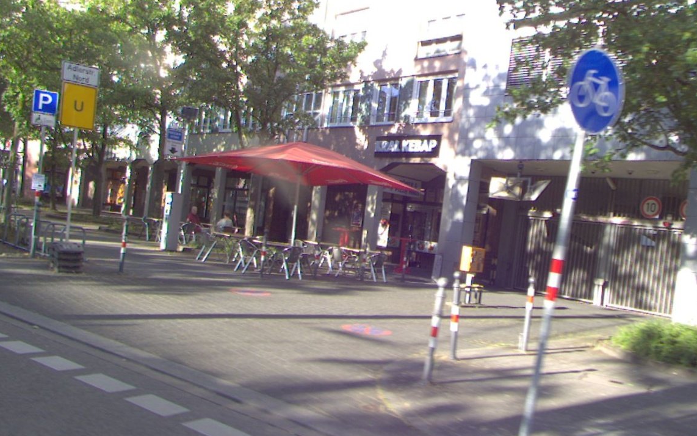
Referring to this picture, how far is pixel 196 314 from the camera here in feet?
28.4

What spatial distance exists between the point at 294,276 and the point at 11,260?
573 centimetres

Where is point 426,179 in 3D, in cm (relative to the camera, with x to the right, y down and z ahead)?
(295, -137, 2227)

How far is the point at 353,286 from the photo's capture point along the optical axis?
14.4 metres

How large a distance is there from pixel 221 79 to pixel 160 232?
6294 millimetres

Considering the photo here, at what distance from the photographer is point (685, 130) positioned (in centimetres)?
992

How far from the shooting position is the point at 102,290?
977cm

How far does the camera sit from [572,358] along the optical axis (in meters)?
8.24

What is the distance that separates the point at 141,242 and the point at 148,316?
40.8 ft

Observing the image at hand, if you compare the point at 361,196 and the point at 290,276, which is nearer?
the point at 290,276

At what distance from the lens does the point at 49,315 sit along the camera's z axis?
25.2 feet

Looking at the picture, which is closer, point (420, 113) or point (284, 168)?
point (284, 168)

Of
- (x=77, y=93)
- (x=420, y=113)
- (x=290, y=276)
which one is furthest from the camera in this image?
(x=420, y=113)

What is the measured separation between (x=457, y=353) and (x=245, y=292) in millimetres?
5088

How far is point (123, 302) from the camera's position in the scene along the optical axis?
29.7 feet

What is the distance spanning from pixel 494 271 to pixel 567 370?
1265cm

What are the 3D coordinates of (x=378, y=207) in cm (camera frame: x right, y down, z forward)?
(110, -35, 2104)

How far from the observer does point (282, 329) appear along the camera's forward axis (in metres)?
8.26

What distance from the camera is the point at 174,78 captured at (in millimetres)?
22232

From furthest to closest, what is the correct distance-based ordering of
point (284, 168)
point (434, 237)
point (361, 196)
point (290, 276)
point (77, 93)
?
point (361, 196) > point (434, 237) > point (284, 168) > point (290, 276) > point (77, 93)

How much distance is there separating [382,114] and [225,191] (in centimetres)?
1061

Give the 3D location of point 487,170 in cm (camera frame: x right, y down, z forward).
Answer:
(451, -148, 1910)

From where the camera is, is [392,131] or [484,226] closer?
[392,131]
